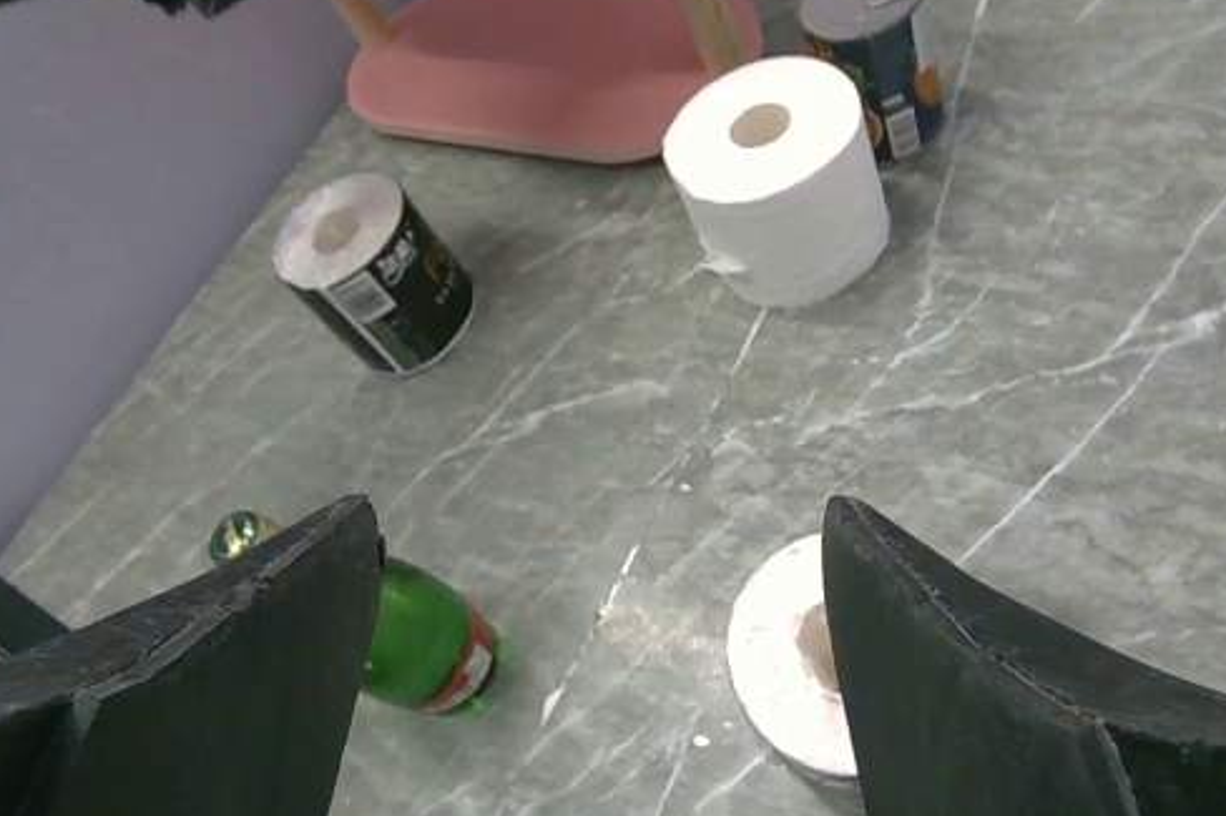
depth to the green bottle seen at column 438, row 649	0.498 m
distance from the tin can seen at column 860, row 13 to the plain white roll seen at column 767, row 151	0.103 m
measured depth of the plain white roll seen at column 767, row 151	0.538 m
